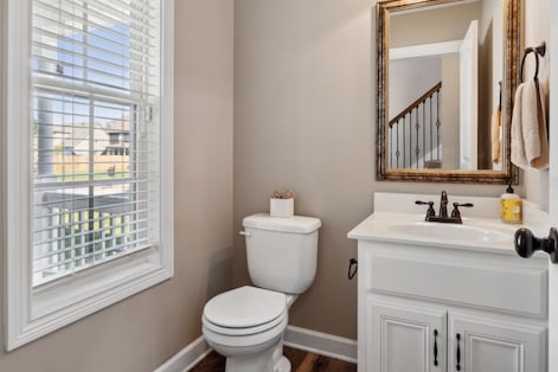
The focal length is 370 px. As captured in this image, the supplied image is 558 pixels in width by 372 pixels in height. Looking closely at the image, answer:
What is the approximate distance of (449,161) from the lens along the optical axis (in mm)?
1874

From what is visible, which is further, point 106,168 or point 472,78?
point 472,78

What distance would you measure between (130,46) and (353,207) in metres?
1.39

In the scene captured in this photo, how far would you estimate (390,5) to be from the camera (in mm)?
1876

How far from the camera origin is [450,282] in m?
1.41

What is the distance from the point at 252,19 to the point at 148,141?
1076 mm

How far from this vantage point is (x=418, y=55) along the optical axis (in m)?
1.87

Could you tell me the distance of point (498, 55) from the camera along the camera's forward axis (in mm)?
1715

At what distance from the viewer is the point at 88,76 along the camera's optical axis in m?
1.40

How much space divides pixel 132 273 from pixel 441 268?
1277 millimetres

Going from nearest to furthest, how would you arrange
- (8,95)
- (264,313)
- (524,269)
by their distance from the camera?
(8,95)
(524,269)
(264,313)

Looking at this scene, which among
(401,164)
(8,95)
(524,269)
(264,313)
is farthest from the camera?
(401,164)

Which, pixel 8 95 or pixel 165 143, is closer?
pixel 8 95

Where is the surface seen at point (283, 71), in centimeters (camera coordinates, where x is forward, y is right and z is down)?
(216, 3, -68)

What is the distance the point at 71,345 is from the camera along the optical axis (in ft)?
4.53

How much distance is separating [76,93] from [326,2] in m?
1.41

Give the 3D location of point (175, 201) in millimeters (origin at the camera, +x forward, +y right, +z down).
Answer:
(1860, -526, 78)

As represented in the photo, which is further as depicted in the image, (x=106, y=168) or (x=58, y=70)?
(x=106, y=168)

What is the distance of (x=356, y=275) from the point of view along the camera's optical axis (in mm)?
2086

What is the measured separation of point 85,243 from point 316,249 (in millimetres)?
1175

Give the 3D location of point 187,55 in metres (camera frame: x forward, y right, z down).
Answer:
(1.88, -0.48, -0.69)

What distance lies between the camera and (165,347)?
183 centimetres

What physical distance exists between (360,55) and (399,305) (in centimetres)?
126
